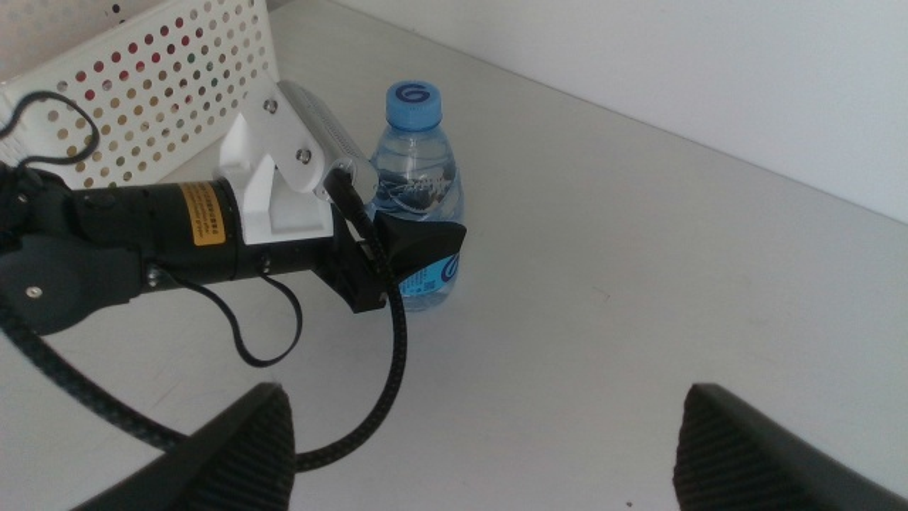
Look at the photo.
Operator: If this photo were turned upside down, which would then appear higher in it: the ribbed blue cap located at column 414, row 97 or the bottle located at column 420, row 192?
A: the ribbed blue cap
B: the bottle
Robot: B: the bottle
Operator: In pixel coordinates with the origin at the top-left and y increasing downward, which has the larger y value: the ribbed blue cap located at column 414, row 97 or the bottle located at column 420, row 192?
A: the ribbed blue cap
B: the bottle
Robot: B: the bottle
